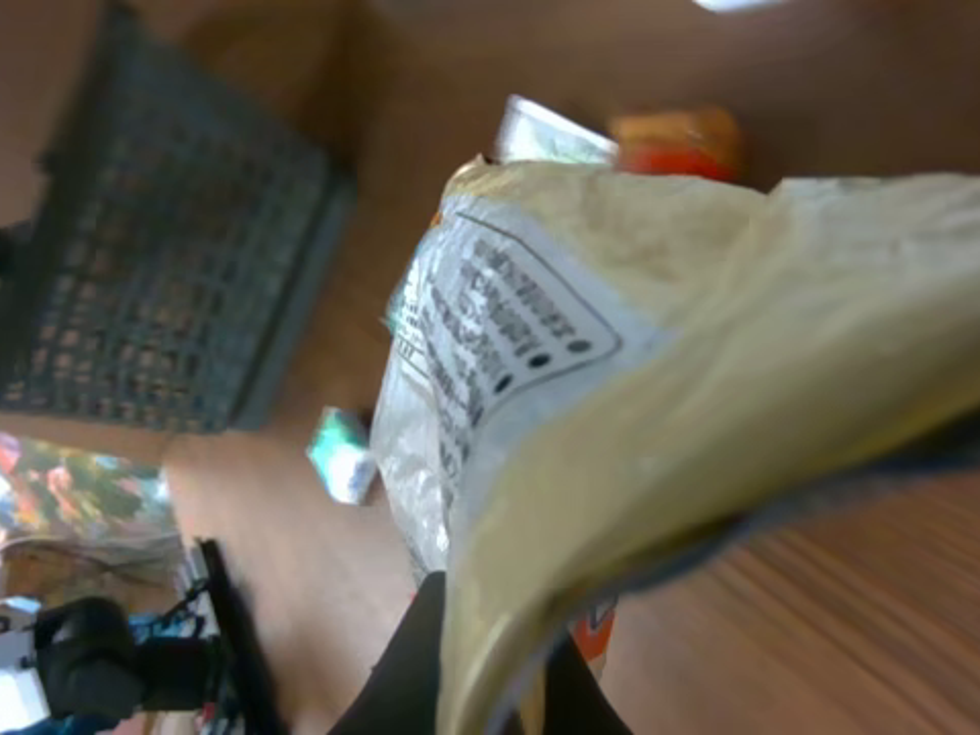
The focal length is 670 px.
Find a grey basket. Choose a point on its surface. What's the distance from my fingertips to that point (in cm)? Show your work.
Where the fingertips would meet: pixel (480, 608), depth ≈ 9.5 cm
Grey basket: pixel (182, 235), depth ≈ 65.6 cm
Ahead = object depth − fingertip depth = 65.6 − 9.5 = 56.1 cm
Right of the fingertips ≈ -29.7 cm
Down from the fingertips ≈ -16.3 cm
Distance = √(ahead² + right² + down²) = √(56.1² + (-29.7)² + (-16.3)²) = 65.5 cm
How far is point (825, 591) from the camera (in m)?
0.255
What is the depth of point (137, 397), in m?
0.680
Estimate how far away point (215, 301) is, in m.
0.696
